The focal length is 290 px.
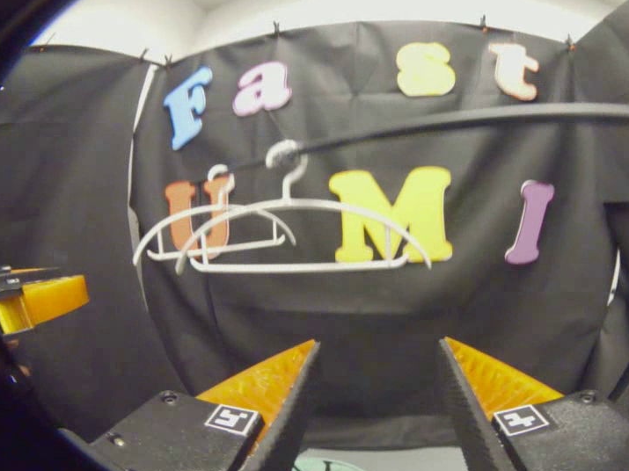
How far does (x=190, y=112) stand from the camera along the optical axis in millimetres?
950

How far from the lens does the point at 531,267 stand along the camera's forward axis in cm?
67.5

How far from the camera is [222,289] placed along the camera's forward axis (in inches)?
37.28

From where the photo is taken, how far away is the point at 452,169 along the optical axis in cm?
72.7

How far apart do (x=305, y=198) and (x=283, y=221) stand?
0.112 metres

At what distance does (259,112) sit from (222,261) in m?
0.578

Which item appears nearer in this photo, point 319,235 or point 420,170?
point 420,170

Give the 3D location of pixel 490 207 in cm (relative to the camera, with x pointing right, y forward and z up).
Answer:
(50.8, 70.5, 9.4)

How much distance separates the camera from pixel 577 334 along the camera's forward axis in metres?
0.613

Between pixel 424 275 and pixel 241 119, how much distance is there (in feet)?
2.764

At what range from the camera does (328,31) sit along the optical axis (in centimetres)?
80.9

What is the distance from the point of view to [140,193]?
0.900 m

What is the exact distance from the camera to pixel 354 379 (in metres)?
0.888

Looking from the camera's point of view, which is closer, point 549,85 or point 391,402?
point 549,85

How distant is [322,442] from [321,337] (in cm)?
65.3

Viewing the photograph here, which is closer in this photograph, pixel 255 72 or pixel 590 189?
pixel 590 189

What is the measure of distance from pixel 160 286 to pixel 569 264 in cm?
143.1

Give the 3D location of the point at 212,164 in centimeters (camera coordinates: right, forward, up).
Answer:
(-36.8, 92.1, 27.3)

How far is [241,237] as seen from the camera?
0.919m

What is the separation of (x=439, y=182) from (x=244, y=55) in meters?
0.961

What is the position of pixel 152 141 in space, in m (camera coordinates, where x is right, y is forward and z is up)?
(-0.702, 0.980, 0.424)
